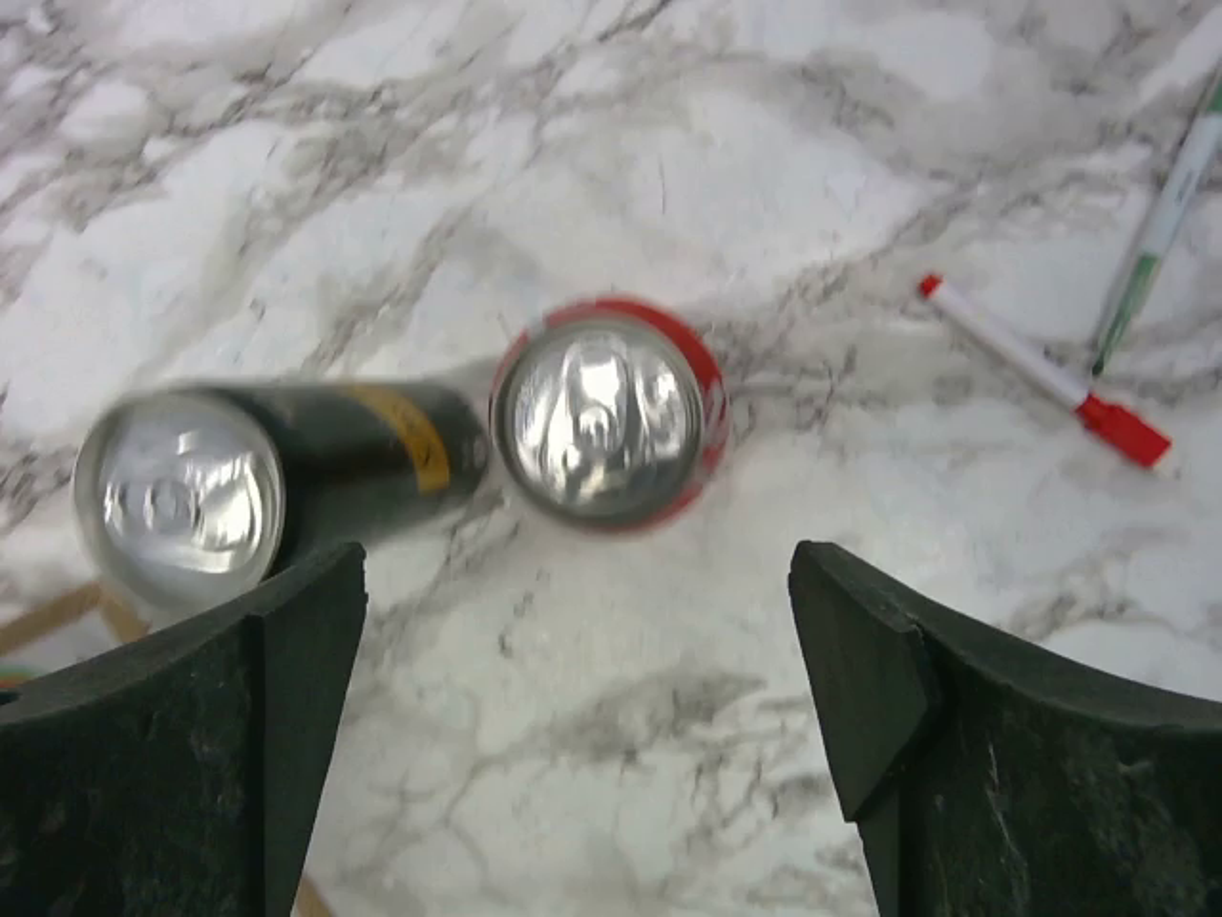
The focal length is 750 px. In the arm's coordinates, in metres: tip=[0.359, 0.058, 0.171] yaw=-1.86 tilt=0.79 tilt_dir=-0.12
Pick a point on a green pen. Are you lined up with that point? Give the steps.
Green pen: pixel (1138, 277)
Where the gripper would land, going straight down: (614, 516)
Offset right in the picture ≈ 0.172 m
Offset up in the picture ≈ 0.070 m
Picture right, in the arm's axes = (cos(yaw), sin(yaw)) = (cos(-1.86), sin(-1.86)) = (-0.285, -0.958)
Picture up, in the arm's axes = (-sin(yaw), cos(yaw)) = (0.958, -0.285)
Move = offset right × picture right + offset up × picture up = 0.172 × (-0.285, -0.958) + 0.070 × (0.958, -0.285) = (0.018, -0.185) m
Goal = tip + move = (0.359, 0.058) + (0.018, -0.185) = (0.377, -0.127) m
Distance to move = √(0.018² + (-0.185)²) = 0.186 m
Lined up (within 0.02 m)? 0.186 ≥ 0.02, so no
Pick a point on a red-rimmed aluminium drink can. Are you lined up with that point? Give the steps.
Red-rimmed aluminium drink can: pixel (608, 411)
Where the gripper would land, going straight down: (614, 516)
Offset right in the picture ≈ 0.000 m
Offset up in the picture ≈ 0.026 m
Picture right, in the arm's axes = (cos(yaw), sin(yaw)) = (cos(-1.86), sin(-1.86)) = (-0.285, -0.958)
Picture up, in the arm's axes = (-sin(yaw), cos(yaw)) = (0.958, -0.285)
Move = offset right × picture right + offset up × picture up = 0.000 × (-0.285, -0.958) + 0.026 × (0.958, -0.285) = (0.025, -0.007) m
Goal = tip + move = (0.359, 0.058) + (0.025, -0.007) = (0.384, 0.051) m
Distance to move = √(0.025² + (-0.007)²) = 0.026 m
Lined up (within 0.02 m)? 0.026 ≥ 0.02, so no
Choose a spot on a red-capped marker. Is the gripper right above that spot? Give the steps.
Red-capped marker: pixel (1104, 419)
Where the gripper would land, going straight down: (614, 516)
Offset right in the picture ≈ 0.162 m
Offset up in the picture ≈ 0.019 m
Picture right, in the arm's axes = (cos(yaw), sin(yaw)) = (cos(-1.86), sin(-1.86)) = (-0.285, -0.958)
Picture up, in the arm's axes = (-sin(yaw), cos(yaw)) = (0.958, -0.285)
Move = offset right × picture right + offset up × picture up = 0.162 × (-0.285, -0.958) + 0.019 × (0.958, -0.285) = (-0.028, -0.161) m
Goal = tip + move = (0.359, 0.058) + (-0.028, -0.161) = (0.331, -0.103) m
Distance to move = √((-0.028)² + (-0.161)²) = 0.163 m
Lined up (within 0.02 m)? 0.163 ≥ 0.02, so no
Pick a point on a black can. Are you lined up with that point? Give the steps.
Black can: pixel (205, 486)
Where the gripper would land, going straight down: (614, 516)
Offset right in the picture ≈ -0.088 m
Offset up in the picture ≈ 0.011 m
Picture right, in the arm's axes = (cos(yaw), sin(yaw)) = (cos(-1.86), sin(-1.86)) = (-0.285, -0.958)
Picture up, in the arm's axes = (-sin(yaw), cos(yaw)) = (0.958, -0.285)
Move = offset right × picture right + offset up × picture up = -0.088 × (-0.285, -0.958) + 0.011 × (0.958, -0.285) = (0.036, 0.081) m
Goal = tip + move = (0.359, 0.058) + (0.036, 0.081) = (0.395, 0.139) m
Distance to move = √(0.036² + 0.081²) = 0.089 m
Lined up (within 0.02 m)? 0.089 ≥ 0.02, so no
